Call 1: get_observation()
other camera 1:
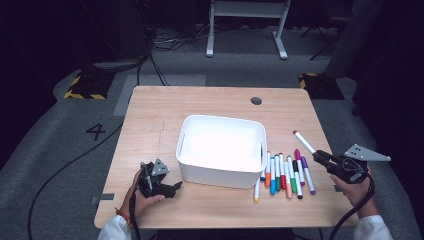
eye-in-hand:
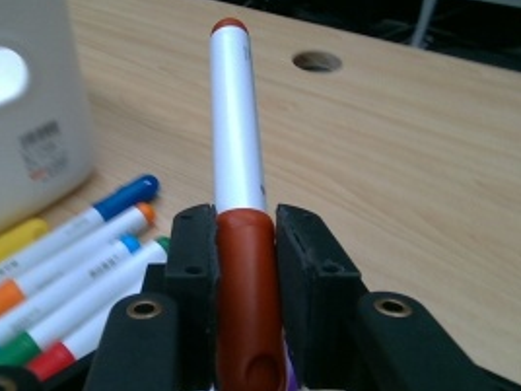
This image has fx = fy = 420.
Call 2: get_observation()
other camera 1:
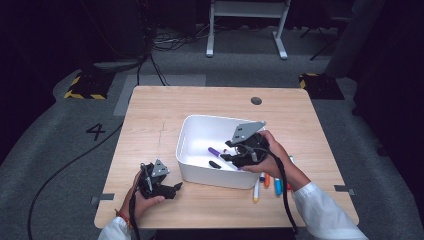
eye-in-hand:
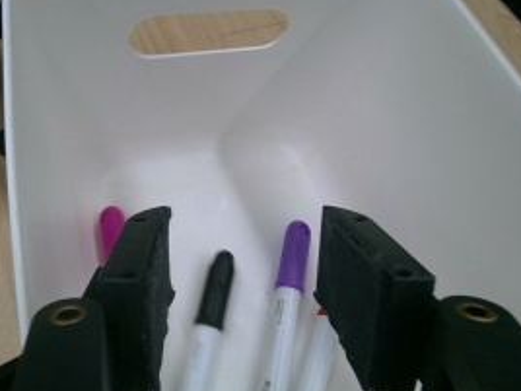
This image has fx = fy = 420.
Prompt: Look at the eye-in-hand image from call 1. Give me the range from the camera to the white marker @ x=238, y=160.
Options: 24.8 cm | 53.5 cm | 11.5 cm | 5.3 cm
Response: 11.5 cm

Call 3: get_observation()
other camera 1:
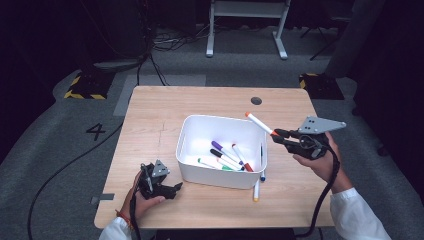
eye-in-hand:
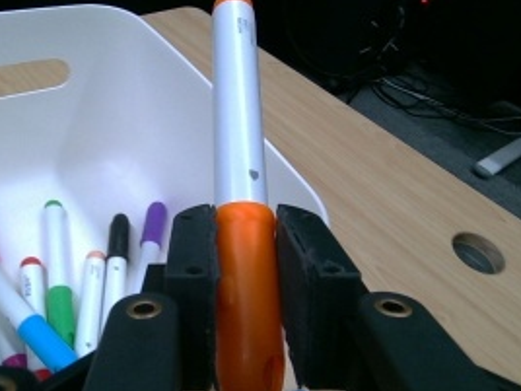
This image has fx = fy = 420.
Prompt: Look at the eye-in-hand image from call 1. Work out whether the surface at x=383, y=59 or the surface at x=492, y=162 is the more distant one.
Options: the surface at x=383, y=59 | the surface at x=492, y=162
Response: the surface at x=383, y=59

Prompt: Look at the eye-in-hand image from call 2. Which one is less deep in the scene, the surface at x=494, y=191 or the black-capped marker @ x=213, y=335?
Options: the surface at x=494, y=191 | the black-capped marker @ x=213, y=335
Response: the surface at x=494, y=191

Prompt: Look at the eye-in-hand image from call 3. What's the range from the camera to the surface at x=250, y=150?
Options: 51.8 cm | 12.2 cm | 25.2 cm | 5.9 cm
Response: 12.2 cm

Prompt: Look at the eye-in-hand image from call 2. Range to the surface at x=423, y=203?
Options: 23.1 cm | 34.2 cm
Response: 23.1 cm

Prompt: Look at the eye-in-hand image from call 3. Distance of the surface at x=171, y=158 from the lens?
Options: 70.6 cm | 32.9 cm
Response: 32.9 cm

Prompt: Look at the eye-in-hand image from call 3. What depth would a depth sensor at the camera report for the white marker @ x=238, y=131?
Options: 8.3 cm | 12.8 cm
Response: 12.8 cm

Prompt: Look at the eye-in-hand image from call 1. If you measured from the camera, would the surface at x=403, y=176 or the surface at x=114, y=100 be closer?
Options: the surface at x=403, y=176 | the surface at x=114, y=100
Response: the surface at x=403, y=176

